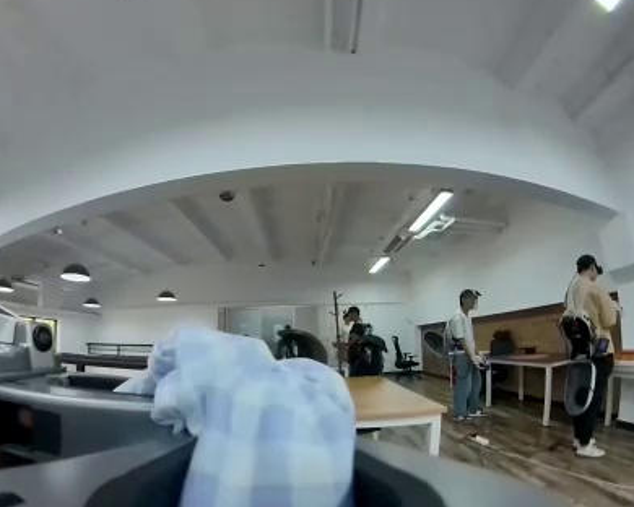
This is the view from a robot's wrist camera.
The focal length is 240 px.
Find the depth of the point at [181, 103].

~158.1 cm

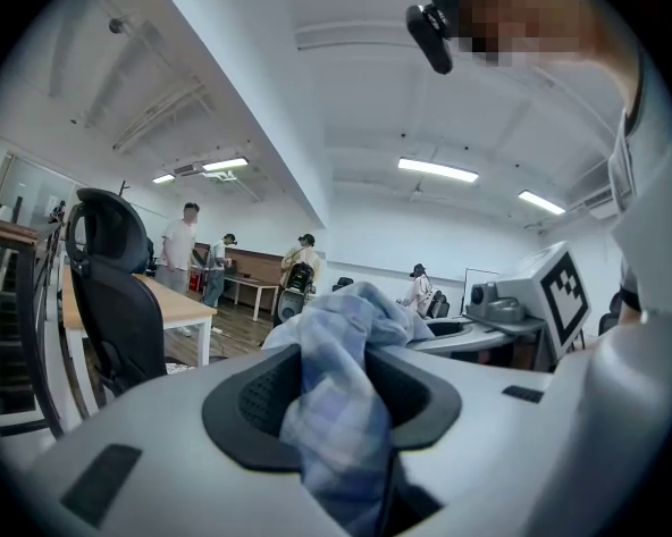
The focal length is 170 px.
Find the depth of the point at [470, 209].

~307.3 cm

